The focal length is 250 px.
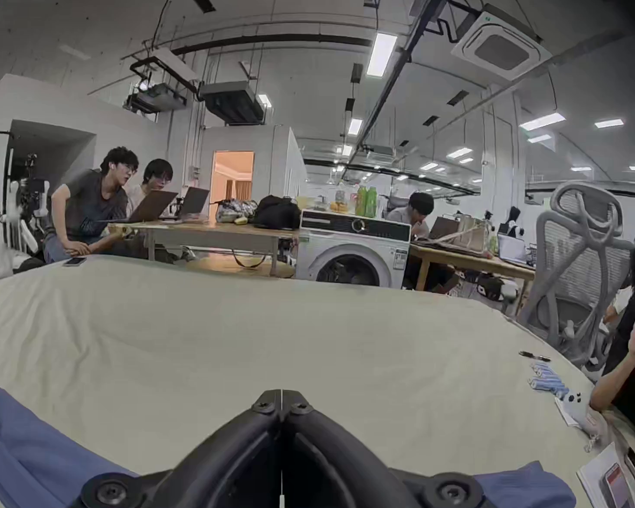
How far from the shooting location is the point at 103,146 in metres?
3.260

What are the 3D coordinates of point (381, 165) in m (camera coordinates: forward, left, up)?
(7.800, -2.145, 2.924)

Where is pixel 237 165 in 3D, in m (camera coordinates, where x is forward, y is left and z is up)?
(6.102, 2.060, 2.409)

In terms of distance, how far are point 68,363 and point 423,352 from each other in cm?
67.3

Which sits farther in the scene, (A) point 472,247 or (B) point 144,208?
(A) point 472,247

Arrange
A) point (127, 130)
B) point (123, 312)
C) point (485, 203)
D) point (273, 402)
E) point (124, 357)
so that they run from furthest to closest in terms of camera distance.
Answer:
point (485, 203)
point (127, 130)
point (123, 312)
point (124, 357)
point (273, 402)

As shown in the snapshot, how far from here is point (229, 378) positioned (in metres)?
0.313

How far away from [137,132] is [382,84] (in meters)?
6.600

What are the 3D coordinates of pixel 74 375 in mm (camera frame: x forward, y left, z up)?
(204, 349, -169)

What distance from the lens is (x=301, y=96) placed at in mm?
6578

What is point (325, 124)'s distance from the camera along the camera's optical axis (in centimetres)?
713.6

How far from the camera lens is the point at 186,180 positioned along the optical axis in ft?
17.451

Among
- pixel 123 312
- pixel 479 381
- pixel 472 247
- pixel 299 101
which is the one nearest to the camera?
pixel 479 381

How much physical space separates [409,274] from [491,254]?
0.590 metres

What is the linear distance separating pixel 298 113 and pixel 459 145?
5015 mm

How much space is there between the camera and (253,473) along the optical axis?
5.2 centimetres

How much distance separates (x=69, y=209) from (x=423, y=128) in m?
9.028

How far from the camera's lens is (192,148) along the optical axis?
17.441ft

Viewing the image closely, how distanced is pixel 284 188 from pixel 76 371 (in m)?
6.278

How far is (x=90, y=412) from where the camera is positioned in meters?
0.162

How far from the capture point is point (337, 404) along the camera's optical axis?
295mm

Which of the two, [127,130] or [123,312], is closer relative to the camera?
[123,312]

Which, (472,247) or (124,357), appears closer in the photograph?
(124,357)
